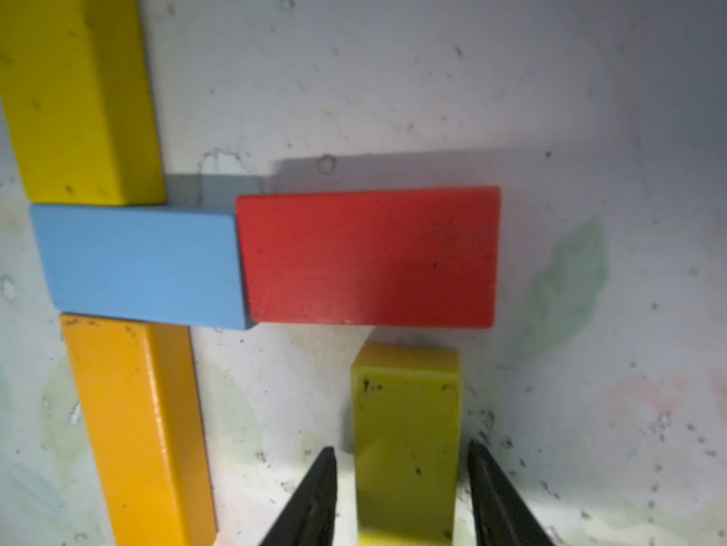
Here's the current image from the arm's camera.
Judging from the image, how far is the red block near (371, 258) from the short yellow block near (407, 402)?
3.7 cm.
What distance is the red block near (371, 258) from the camera at?
6.9 cm.
The surface at (555, 54) is it farther from camera than the surface at (169, 189)? Write 1 for yes and 0 for no.
0
Estimate the distance from the camera to the short yellow block near (407, 402).
7.8 cm.
Compute the norm of the vector from the surface at (456, 234) to the surface at (169, 189).
8.3 cm.
Tell me if the surface at (690, 47) is farther away than the surface at (62, 315). Write 1 for yes and 0 for no.
0
